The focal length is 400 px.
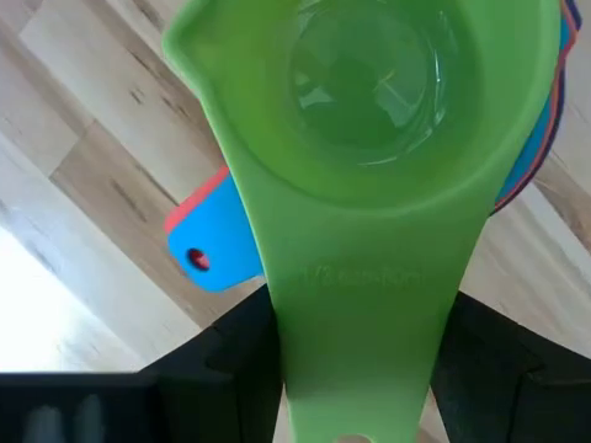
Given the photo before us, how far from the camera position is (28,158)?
21.0 centimetres

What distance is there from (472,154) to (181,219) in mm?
101

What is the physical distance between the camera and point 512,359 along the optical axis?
0.197 ft

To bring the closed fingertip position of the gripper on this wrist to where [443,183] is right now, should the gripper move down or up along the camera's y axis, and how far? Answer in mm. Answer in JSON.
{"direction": "up", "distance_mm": 27}

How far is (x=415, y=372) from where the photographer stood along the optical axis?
89 millimetres

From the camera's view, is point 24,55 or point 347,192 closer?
point 347,192

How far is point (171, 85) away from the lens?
0.610 feet

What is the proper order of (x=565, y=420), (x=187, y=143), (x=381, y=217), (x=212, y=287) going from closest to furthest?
1. (x=565, y=420)
2. (x=381, y=217)
3. (x=212, y=287)
4. (x=187, y=143)

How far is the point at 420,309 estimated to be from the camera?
8.0 centimetres

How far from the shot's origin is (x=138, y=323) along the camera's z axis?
0.748 ft

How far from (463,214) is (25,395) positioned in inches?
2.56

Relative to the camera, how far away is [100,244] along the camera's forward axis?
8.56 inches

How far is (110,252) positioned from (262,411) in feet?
0.567

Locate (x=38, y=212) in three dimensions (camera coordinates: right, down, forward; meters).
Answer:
(-0.135, -0.005, 0.218)

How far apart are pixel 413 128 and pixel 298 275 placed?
0.040m

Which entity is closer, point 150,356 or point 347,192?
point 347,192

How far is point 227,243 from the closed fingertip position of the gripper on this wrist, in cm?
5.0

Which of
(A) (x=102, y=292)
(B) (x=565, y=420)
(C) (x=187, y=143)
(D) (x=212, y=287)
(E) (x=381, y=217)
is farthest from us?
(A) (x=102, y=292)

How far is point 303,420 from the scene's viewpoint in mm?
100

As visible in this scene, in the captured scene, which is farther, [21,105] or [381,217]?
[21,105]

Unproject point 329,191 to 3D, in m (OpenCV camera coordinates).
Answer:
(0.007, -0.006, 0.076)

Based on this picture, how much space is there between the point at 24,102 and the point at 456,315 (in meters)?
0.219

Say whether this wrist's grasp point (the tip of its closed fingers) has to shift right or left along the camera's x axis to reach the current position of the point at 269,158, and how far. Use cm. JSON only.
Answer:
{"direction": "left", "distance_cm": 2.2}

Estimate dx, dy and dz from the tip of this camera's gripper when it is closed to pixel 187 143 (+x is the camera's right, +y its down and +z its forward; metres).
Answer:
(-0.068, -0.057, 0.084)

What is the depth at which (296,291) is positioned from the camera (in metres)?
0.080

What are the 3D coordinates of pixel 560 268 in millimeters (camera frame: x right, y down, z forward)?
(124, 22, 177)

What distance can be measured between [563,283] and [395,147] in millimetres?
146
